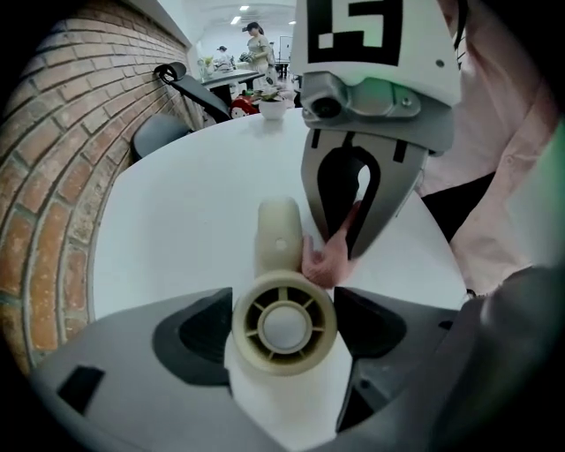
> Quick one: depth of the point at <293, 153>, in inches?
Approximately 8 in
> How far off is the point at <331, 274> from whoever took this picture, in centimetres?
Approximately 8 cm
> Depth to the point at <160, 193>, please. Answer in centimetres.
Approximately 16 cm
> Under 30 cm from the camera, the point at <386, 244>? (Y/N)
Y
